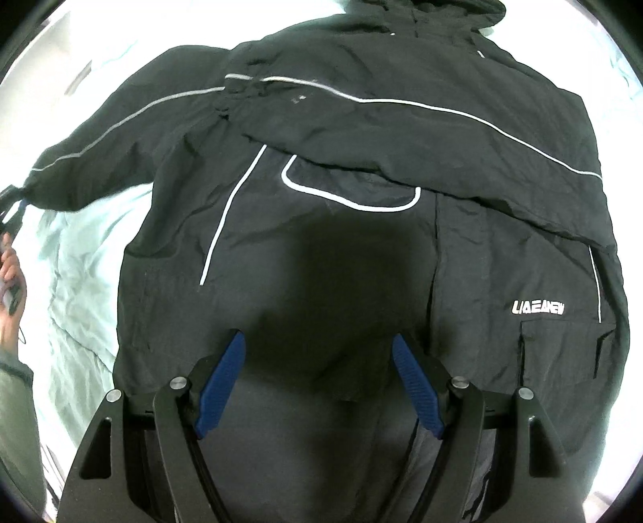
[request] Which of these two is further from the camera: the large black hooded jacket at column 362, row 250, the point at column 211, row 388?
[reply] the large black hooded jacket at column 362, row 250
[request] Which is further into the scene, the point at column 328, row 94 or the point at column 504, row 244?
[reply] the point at column 328, row 94
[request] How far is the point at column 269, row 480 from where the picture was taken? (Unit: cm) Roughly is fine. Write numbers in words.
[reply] thirteen centimetres
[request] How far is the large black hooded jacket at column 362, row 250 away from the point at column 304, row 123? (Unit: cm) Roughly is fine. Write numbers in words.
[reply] twelve centimetres
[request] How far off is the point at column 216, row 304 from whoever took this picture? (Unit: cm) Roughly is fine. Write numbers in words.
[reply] seventeen centimetres
